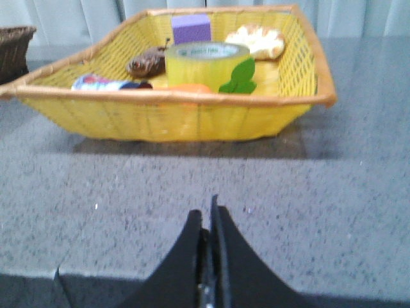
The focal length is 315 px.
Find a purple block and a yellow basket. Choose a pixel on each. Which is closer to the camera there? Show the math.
Purple block: at (192, 28), depth ≈ 49.0 cm
Yellow basket: at (179, 118), depth ≈ 27.6 cm
Comparison: 27.6 < 49.0
Answer: yellow basket
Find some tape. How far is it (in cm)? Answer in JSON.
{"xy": [206, 65], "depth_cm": 36.4}
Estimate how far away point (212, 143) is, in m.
0.32
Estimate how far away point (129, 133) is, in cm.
30.4
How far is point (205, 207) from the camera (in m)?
0.23
